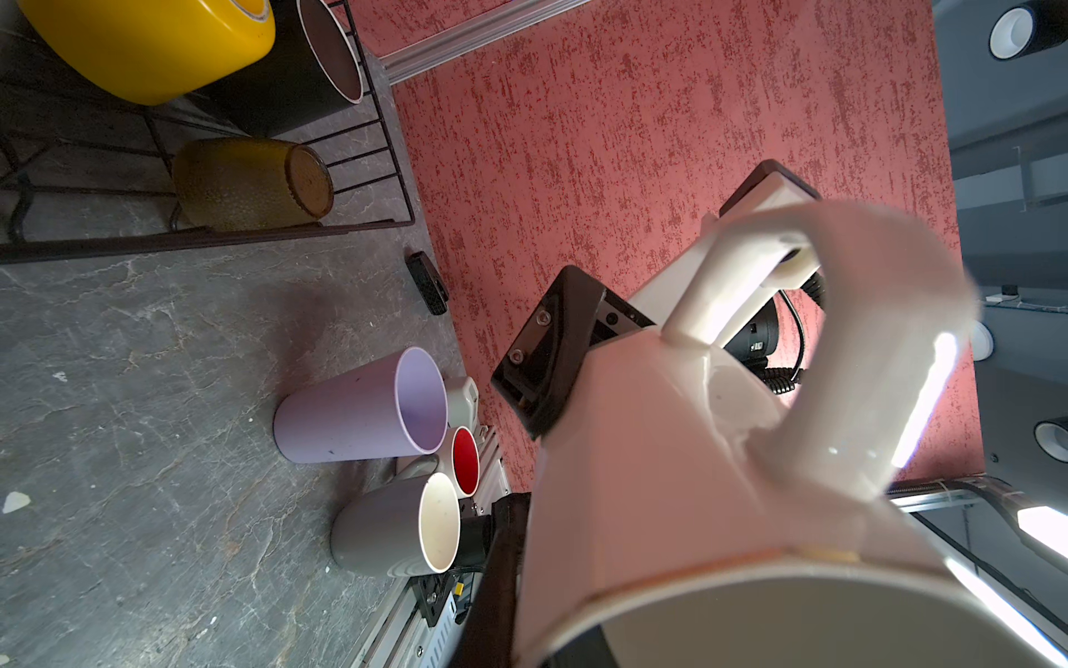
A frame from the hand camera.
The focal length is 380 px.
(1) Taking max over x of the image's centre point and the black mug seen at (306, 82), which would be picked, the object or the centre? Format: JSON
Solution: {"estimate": "the centre"}
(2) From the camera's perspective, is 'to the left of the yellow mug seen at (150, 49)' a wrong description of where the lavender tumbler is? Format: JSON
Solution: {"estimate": "yes"}
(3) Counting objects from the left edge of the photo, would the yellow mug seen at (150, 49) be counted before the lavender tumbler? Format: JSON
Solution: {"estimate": "yes"}
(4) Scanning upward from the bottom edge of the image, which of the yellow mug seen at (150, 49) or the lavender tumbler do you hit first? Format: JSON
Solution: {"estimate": "the lavender tumbler"}
